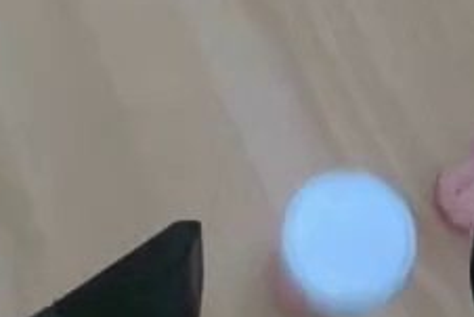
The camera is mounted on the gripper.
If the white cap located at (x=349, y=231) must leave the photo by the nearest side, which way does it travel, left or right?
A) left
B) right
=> B)
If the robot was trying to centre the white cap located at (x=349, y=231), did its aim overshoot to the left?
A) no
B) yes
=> B)
